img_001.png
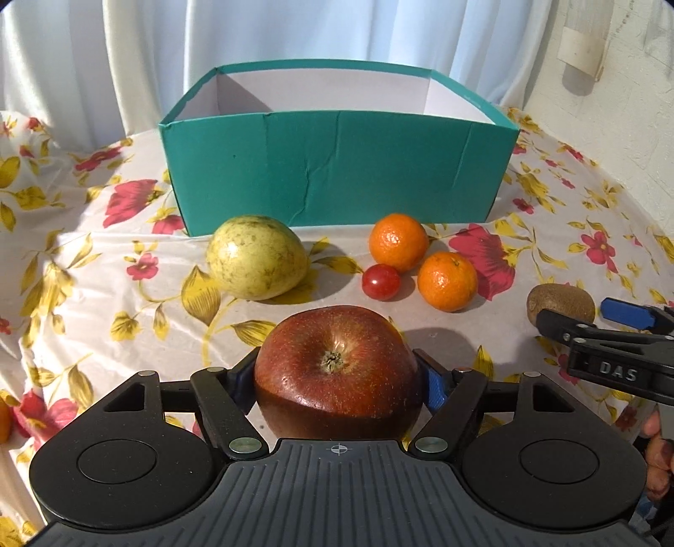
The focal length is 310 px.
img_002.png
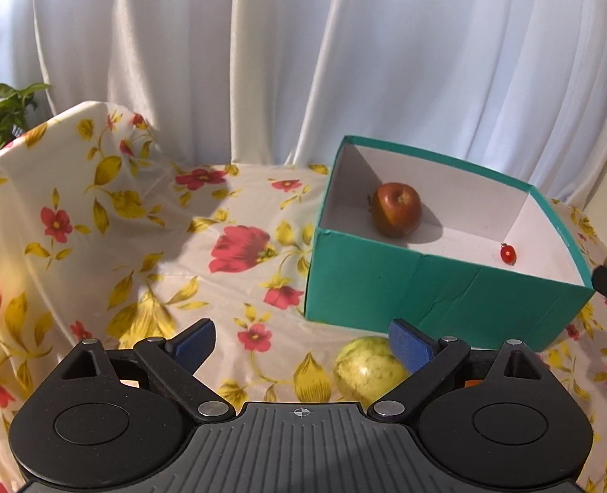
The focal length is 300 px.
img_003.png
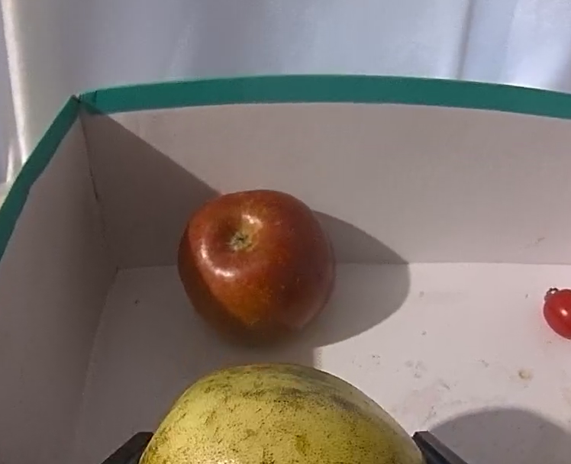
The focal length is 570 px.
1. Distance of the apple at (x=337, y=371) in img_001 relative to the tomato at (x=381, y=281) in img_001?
12.5 centimetres.
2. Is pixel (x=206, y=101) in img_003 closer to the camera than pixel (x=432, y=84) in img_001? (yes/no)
Yes.
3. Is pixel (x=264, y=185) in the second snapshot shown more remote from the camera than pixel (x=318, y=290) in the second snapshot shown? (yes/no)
Yes.
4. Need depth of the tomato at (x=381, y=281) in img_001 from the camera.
21.6 centimetres.
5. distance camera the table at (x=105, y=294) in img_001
21.0 centimetres.
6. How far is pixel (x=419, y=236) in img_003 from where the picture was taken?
29.7 centimetres.
